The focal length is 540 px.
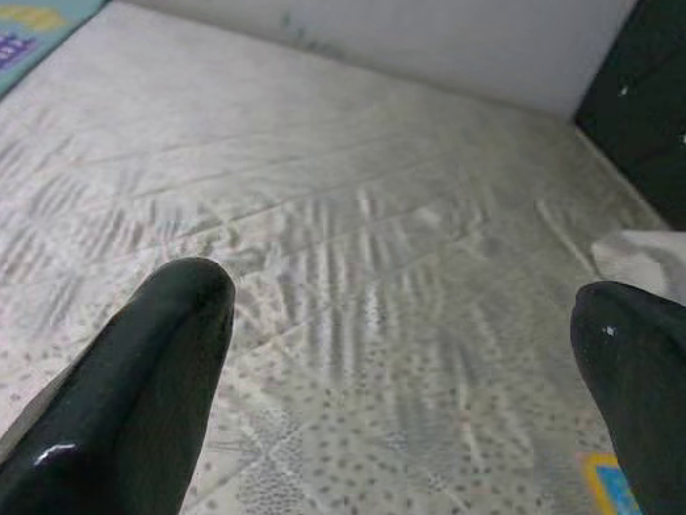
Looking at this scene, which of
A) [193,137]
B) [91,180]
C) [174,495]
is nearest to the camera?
[174,495]

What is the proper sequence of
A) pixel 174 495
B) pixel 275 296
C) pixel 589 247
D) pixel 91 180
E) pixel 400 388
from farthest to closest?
pixel 589 247 → pixel 91 180 → pixel 275 296 → pixel 400 388 → pixel 174 495

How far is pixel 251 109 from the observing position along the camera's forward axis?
101.9 centimetres

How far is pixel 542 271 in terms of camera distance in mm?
856

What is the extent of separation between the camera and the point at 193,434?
0.279 ft

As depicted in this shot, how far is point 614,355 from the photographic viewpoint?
0.283ft

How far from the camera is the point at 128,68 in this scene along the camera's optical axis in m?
1.014

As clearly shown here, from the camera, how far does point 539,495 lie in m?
0.519

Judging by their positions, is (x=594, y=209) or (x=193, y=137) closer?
(x=193, y=137)

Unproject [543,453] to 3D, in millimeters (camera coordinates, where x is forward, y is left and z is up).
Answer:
(563, -215, -210)

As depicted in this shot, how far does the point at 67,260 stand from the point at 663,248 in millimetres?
819

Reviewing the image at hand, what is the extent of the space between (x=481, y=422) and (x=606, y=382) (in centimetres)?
52.0

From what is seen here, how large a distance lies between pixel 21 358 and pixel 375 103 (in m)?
0.919

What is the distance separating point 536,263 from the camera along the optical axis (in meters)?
0.872

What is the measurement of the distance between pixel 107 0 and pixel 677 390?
144.5 centimetres

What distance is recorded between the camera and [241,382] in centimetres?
53.5

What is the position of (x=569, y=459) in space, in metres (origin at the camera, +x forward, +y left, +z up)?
(0.566, -0.245, -0.218)

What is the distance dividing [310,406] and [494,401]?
216mm

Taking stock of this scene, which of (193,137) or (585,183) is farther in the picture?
(585,183)

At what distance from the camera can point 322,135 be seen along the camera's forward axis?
1.017m

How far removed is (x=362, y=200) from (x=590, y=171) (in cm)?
69.7

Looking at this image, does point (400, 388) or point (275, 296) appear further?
point (275, 296)

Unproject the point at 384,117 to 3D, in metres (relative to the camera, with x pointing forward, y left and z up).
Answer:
(1.172, -0.092, 0.306)
